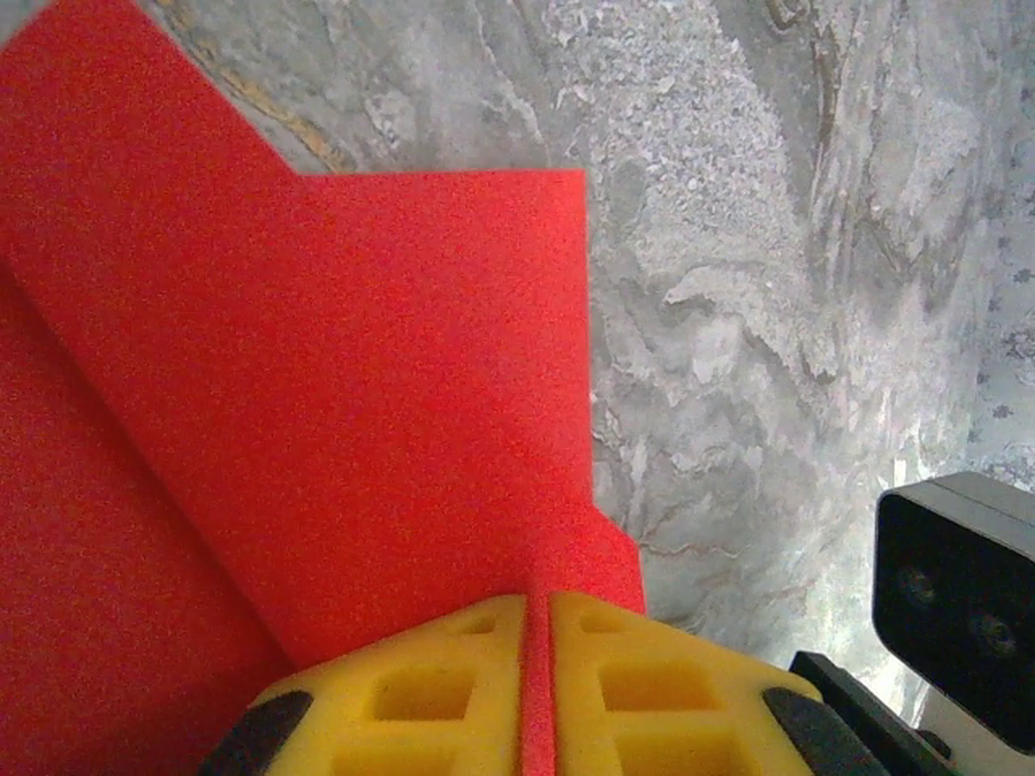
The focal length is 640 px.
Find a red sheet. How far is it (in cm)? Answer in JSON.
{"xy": [335, 362], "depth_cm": 6.8}
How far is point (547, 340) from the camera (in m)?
0.093
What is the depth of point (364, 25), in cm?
7.1
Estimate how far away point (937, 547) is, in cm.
13.0
